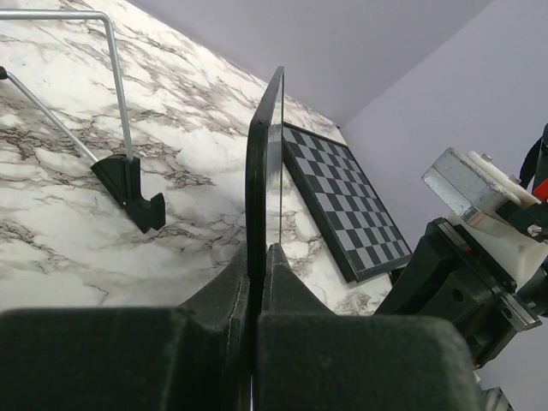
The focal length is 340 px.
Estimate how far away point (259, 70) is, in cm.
71.3
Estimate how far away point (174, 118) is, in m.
0.42
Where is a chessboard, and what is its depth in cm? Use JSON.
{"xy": [368, 246], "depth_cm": 58.3}
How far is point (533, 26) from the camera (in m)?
0.71
